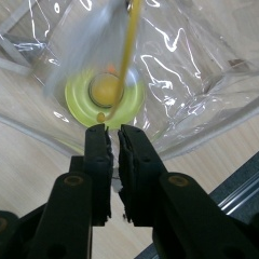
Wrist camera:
Figure out the depth difference between the spot at (x=258, y=159) and the closer spot at (x=141, y=12)
In metres, please.
0.884 m
Figure out the depth difference between the spot at (x=235, y=197) and the closer spot at (x=150, y=153)
In metres, please.
1.100 m
Figure out the depth difference between the spot at (x=138, y=232) and the closer spot at (x=12, y=139)
In metres, please.
0.071 m
what depth is the spot at (x=42, y=170) at
In metres, please.
0.297 m
